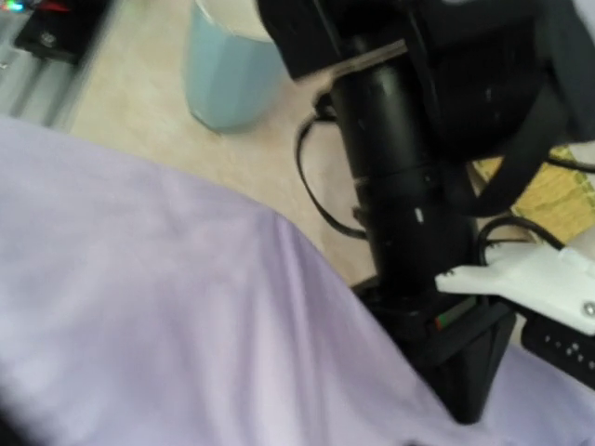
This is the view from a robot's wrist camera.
Checking: how far is the point at 575,231 from the mug at 228,75?
365 millimeters

The point at 479,393 is how far from the point at 458,327?
59 millimeters

The point at 575,293 — depth?
173 millimeters

For the point at 241,109 and the point at 479,393, whose distance to the camera is larger?
The point at 241,109

In this picture, how far from the camera is the point at 458,327?
206 millimeters

Estimate the camera's range to the mug at 228,75.
334 millimeters

Calculate the distance from the point at 542,83 to the point at 241,109.
259 millimeters

Of the point at 399,196 and the point at 542,83, which lies nearer to the camera?
The point at 542,83

